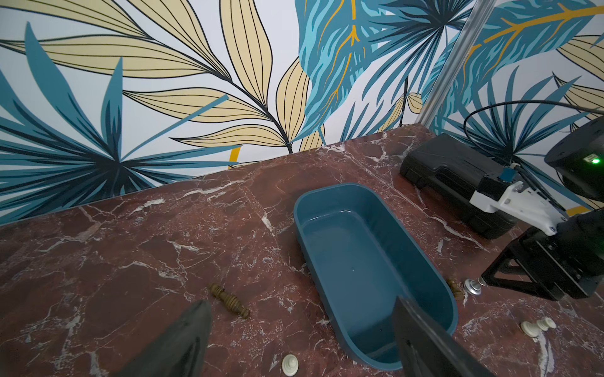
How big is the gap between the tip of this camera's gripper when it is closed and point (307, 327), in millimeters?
235

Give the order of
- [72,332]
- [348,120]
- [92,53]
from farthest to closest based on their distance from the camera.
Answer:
[348,120] > [92,53] > [72,332]

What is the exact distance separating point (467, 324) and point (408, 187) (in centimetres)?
27.7

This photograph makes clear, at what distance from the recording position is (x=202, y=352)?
87 millimetres

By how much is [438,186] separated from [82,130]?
2.182ft

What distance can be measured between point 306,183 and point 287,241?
14.9cm

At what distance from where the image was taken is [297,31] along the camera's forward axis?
0.395 metres

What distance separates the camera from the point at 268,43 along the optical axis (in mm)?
382

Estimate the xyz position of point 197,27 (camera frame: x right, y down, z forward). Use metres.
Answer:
(-0.158, -0.227, 0.320)

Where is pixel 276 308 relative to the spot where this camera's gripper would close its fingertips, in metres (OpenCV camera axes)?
(-0.037, 0.111, 0.206)

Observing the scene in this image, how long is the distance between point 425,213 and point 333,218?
0.708 feet

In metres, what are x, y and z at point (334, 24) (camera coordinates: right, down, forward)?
(0.065, -0.304, 0.421)

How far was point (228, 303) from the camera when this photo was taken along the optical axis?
285 mm

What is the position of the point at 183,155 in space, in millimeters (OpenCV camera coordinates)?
(-241, -60, 431)

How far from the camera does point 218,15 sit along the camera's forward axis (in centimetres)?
32.4

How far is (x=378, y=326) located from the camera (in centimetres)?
29.7

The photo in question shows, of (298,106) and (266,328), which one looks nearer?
(266,328)

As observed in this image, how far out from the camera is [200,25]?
0.321m

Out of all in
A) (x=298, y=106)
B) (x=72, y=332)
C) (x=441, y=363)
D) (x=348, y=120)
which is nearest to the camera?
(x=441, y=363)

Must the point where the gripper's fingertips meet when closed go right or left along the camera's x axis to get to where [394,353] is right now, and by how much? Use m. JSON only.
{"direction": "right", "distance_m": 0.119}

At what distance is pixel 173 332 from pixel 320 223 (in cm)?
33.9

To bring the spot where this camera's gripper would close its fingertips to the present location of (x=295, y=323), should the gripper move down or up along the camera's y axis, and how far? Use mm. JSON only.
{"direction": "down", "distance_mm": 126}

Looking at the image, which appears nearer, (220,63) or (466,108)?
(220,63)

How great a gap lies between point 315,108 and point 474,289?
0.463 metres

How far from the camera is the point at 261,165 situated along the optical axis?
19.62 inches

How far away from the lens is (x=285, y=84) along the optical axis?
447mm

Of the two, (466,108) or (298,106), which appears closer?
(298,106)
